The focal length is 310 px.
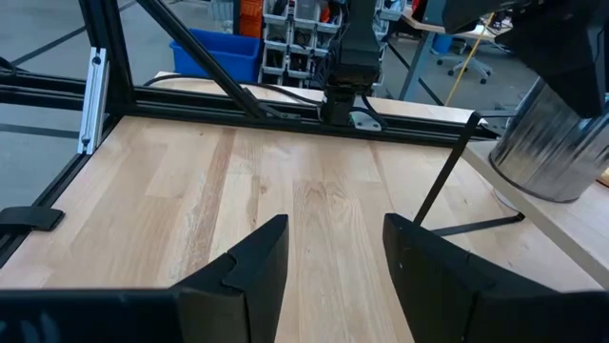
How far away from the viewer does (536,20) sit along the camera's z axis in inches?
7.65

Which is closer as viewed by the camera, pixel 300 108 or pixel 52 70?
pixel 300 108

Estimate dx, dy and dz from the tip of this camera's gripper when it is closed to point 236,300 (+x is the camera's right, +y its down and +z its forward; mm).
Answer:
(-22, 3, -56)

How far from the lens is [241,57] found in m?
1.96

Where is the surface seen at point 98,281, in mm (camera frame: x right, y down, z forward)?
(-195, 102, 288)

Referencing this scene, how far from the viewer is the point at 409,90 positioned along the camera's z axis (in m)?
2.50

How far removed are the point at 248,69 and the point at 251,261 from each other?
2.09 metres

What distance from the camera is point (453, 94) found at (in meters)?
3.00

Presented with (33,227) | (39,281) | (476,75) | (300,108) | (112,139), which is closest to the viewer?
(39,281)

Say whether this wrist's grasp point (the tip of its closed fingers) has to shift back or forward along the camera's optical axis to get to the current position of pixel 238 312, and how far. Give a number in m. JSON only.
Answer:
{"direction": "back", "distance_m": 0.056}

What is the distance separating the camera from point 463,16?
184 mm

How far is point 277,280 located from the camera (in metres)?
0.08

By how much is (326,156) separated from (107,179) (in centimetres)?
31.2

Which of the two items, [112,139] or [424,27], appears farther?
[424,27]

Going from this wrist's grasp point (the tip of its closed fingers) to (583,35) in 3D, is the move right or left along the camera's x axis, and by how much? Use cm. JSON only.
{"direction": "right", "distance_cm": 16.0}

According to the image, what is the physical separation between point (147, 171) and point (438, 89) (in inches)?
127.86

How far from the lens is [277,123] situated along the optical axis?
53.2cm

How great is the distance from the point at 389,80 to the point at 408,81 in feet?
1.82

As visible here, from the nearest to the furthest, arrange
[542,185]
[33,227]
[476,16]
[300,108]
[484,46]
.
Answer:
[476,16]
[542,185]
[33,227]
[300,108]
[484,46]

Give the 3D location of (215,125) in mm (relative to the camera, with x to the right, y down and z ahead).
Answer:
(-152, -81, 523)

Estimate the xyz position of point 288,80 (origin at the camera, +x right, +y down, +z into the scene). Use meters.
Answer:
(-0.115, -0.645, 2.144)

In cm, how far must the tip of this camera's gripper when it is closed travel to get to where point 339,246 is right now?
26.8

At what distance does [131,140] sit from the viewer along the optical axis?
456mm

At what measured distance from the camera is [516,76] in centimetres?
378.7

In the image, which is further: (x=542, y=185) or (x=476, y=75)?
(x=476, y=75)

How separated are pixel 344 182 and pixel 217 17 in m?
2.38

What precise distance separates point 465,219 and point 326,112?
0.911ft
